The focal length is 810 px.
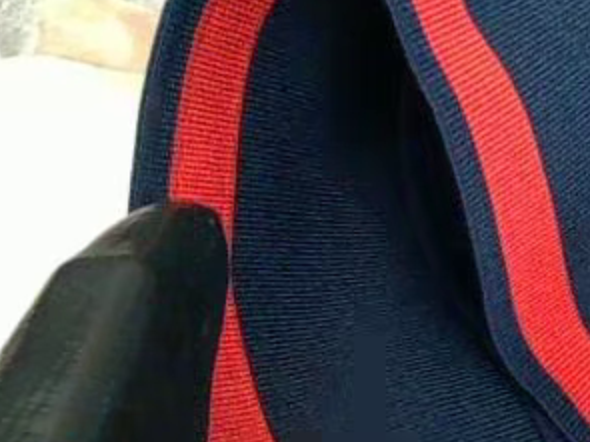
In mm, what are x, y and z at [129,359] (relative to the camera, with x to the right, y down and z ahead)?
(-13, 11, 66)

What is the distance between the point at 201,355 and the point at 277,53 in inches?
2.23

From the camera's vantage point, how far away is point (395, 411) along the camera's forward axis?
0.413ft

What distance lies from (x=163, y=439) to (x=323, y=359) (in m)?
0.059

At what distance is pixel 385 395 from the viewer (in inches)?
4.98

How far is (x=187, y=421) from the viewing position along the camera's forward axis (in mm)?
74

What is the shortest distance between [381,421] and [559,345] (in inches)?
1.20

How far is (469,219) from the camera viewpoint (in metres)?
0.119

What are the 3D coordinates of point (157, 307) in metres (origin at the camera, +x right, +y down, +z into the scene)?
(-0.012, 0.008, 0.071)

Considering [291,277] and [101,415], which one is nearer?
[101,415]

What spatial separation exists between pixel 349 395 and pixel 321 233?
0.026 metres

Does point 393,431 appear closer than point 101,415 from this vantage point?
No

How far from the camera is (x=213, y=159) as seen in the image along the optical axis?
0.121 m

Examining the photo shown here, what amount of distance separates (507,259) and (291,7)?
4.9 centimetres

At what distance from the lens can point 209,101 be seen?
0.121 meters

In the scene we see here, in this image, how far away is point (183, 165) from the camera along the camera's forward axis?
120 millimetres

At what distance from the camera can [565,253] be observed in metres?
0.123

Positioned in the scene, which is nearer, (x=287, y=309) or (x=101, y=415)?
(x=101, y=415)

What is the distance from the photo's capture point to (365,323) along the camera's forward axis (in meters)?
0.129

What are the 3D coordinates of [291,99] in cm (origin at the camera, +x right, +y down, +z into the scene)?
(0.0, -1.9, 12.6)
